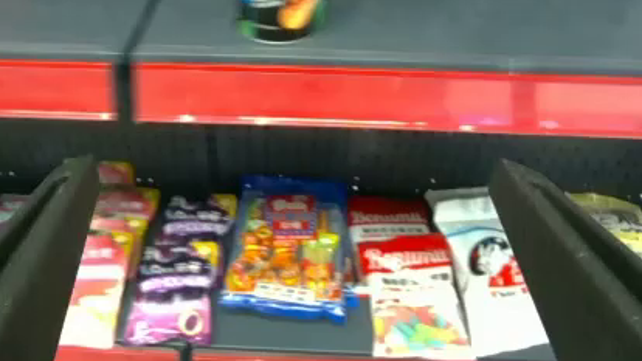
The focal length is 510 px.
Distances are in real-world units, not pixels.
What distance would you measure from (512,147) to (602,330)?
0.747 m

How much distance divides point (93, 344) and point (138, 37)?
1.391 ft

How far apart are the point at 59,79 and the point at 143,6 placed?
3.76 inches

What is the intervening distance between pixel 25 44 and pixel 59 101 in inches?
1.83

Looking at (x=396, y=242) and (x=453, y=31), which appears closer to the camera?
(x=453, y=31)

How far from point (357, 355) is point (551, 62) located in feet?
1.372

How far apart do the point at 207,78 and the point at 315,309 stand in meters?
0.390

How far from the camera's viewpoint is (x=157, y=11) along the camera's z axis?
0.385m

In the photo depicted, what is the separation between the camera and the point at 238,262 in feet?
2.196

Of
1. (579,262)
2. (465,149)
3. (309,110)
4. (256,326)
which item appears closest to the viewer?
(579,262)

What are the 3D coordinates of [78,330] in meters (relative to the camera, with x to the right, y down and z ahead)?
(-0.307, 0.191, 0.610)

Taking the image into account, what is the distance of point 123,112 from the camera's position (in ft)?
1.122

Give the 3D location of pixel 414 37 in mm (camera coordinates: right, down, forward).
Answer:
(64, -99, 370)

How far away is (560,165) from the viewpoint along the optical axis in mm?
826

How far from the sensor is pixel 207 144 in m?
0.764

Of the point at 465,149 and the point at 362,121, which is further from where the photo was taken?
the point at 465,149

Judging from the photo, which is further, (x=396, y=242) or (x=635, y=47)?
(x=396, y=242)

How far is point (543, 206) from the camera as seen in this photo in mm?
117

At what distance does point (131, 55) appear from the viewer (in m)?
0.332

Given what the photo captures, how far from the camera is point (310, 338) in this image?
0.635 meters

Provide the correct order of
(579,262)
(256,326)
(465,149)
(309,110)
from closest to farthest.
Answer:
(579,262)
(309,110)
(256,326)
(465,149)

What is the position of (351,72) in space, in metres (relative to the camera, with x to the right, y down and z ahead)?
(0.018, -0.070, 0.335)

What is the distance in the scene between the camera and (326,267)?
26.89 inches
